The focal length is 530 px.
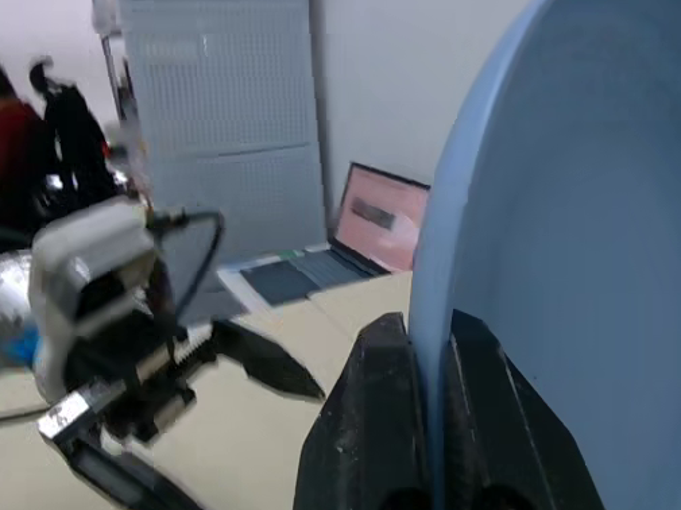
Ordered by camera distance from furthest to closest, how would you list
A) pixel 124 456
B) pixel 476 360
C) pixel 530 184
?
pixel 124 456 → pixel 530 184 → pixel 476 360

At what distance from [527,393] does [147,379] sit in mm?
219

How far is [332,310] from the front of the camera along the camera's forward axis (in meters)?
0.721

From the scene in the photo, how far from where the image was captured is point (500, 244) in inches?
4.72

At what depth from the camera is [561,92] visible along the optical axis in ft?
0.409

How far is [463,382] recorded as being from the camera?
0.226ft

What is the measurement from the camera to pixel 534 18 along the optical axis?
8.7 cm

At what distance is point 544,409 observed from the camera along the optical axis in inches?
2.62

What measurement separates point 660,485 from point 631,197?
89mm

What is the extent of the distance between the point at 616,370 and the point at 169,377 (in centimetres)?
20.0

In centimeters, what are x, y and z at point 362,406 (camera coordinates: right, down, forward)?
(0.3, 1.9, 6.7)

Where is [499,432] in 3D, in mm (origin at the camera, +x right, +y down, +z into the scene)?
(19, 22, 64)

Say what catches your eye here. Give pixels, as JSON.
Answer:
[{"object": "tall grey perforated panel", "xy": [209, 82]}]

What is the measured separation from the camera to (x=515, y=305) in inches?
4.88

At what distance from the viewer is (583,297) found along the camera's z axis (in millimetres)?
141

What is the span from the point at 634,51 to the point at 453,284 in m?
0.102

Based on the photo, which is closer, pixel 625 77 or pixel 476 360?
pixel 476 360
